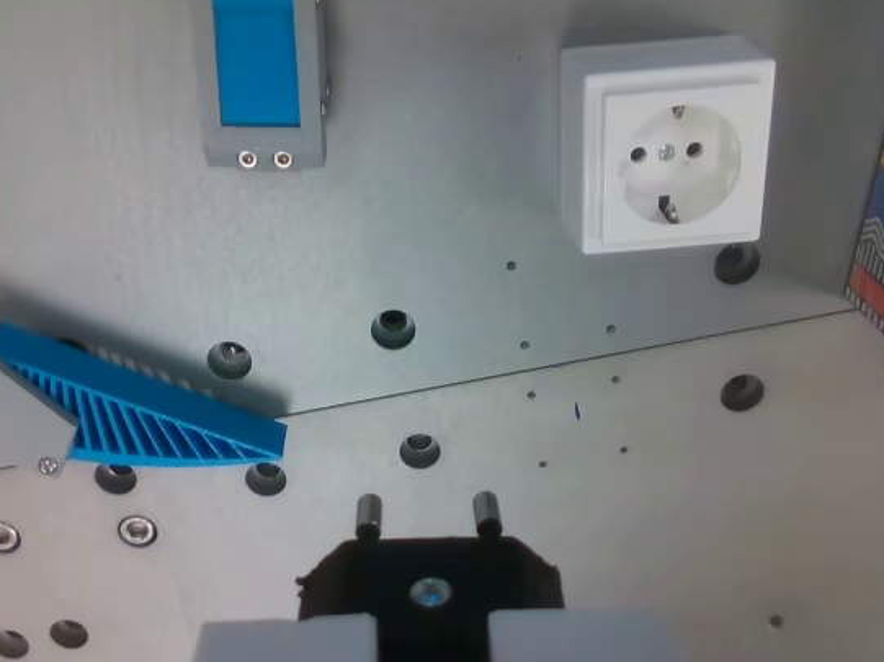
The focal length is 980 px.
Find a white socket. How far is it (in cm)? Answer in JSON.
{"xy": [664, 118], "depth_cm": 33.3}
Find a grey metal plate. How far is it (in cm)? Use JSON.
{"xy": [51, 190], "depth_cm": 38.4}
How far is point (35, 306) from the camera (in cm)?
40.6
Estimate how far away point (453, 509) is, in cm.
45.7
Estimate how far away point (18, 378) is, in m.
0.382
